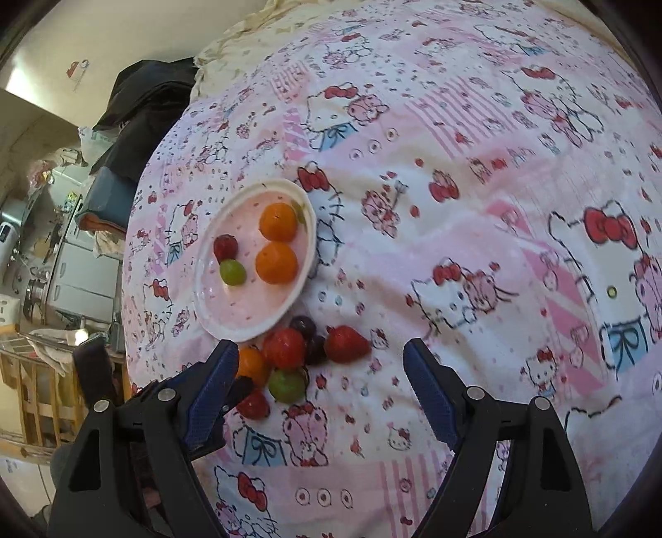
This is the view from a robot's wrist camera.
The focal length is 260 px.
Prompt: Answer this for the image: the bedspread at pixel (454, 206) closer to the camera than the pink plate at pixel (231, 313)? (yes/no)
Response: yes

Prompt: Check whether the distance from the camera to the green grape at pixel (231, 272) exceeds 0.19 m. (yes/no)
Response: yes

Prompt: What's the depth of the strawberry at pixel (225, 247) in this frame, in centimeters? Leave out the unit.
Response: 30.6

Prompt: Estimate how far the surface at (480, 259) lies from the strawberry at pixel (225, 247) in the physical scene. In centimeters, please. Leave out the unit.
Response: 27.9

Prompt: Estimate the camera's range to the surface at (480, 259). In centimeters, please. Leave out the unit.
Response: 15.6

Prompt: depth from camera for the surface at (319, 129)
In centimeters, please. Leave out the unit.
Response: 29.1

